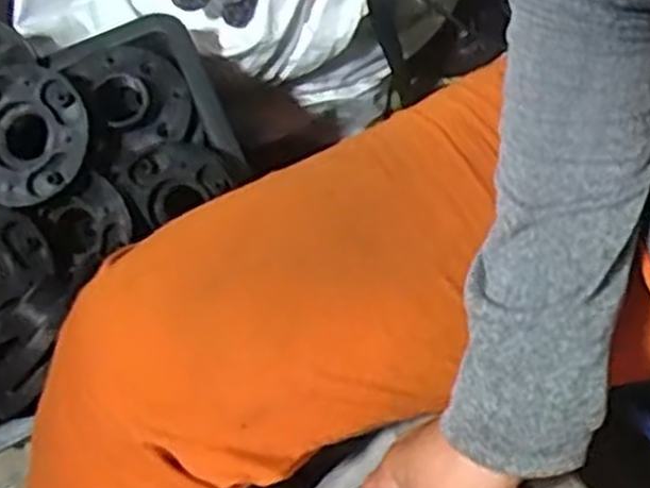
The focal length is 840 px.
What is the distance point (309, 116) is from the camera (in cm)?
84.0

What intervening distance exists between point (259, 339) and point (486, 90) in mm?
193

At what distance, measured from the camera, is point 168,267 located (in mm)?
413

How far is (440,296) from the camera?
427 millimetres

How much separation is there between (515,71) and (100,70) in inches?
14.60

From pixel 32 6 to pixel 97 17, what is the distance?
0.175 ft

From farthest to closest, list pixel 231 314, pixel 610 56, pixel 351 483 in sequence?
pixel 351 483 > pixel 231 314 > pixel 610 56

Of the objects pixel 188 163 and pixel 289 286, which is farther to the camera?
pixel 188 163

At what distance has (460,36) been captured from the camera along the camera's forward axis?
855mm

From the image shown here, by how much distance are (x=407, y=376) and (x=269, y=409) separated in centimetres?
7.1

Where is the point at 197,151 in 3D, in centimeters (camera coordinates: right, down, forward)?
(-8.6, -6.5, 59.6)

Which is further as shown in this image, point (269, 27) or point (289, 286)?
point (269, 27)

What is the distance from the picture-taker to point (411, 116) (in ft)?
1.569

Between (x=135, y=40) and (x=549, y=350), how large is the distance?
16.36 inches

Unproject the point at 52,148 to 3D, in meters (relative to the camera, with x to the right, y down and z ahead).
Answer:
(-0.185, -0.068, 0.608)

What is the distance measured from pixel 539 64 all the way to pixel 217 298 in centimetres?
18.4

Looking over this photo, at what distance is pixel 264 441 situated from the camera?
1.475 ft

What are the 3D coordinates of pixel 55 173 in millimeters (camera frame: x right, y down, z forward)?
(-181, -50, 605)

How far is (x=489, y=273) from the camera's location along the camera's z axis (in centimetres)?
40.2

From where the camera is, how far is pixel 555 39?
360mm

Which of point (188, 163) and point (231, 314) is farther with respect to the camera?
point (188, 163)

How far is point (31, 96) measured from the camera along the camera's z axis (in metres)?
0.610

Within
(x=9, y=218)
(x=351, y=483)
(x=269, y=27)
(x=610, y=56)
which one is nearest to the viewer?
(x=610, y=56)
